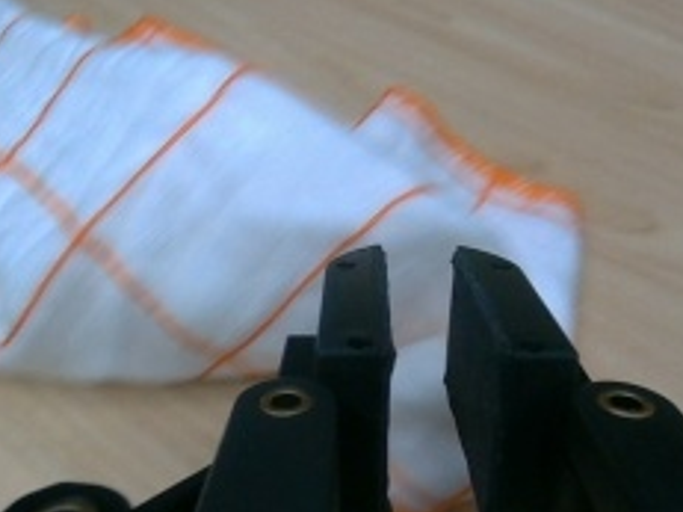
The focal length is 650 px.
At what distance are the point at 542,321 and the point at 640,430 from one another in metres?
0.020

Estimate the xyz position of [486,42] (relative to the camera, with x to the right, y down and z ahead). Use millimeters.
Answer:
(61, -89, 271)

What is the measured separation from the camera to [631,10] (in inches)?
11.38

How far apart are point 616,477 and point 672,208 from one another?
0.179m

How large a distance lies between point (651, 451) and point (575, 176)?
0.172 m

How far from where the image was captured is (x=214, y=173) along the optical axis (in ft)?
0.523

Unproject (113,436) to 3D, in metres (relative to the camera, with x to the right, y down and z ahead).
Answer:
(-0.057, 0.046, 0.162)

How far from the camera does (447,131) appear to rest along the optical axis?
23.4 centimetres

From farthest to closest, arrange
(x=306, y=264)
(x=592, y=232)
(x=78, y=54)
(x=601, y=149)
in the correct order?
(x=601, y=149) > (x=592, y=232) > (x=78, y=54) > (x=306, y=264)

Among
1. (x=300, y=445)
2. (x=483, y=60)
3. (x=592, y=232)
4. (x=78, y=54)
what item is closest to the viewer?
(x=300, y=445)

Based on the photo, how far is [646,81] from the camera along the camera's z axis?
25.6 centimetres

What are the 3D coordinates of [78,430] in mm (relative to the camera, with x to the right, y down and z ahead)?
(-67, 44, 163)

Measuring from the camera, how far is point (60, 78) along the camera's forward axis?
182mm

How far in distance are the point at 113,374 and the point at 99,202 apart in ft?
0.144

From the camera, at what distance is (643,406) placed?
0.071 metres

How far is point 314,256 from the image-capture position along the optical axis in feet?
0.503

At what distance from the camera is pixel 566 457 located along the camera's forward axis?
75mm

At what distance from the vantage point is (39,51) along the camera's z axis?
0.622ft

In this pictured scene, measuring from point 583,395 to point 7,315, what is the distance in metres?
0.144

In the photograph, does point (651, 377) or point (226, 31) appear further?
point (226, 31)

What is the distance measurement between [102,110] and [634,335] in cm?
16.0

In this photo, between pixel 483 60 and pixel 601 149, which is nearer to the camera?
pixel 601 149

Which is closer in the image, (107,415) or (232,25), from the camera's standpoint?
(107,415)
